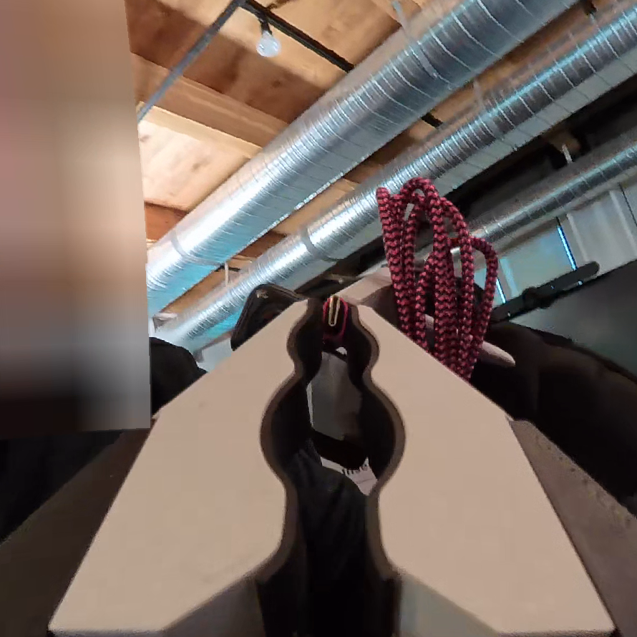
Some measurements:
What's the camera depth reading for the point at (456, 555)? Close to 6.9 centimeters.
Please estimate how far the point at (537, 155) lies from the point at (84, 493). Close to 542.4 centimeters.
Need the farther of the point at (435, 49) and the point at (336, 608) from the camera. The point at (435, 49) is the more distant one.
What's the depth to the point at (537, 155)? Roughly 497.1 centimeters.
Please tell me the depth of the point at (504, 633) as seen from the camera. The point at (504, 633) sits about 6.0 centimeters away.
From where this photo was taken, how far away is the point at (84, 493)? I'd estimate 8.1 centimeters.
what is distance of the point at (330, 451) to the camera Around 23.1 centimeters.
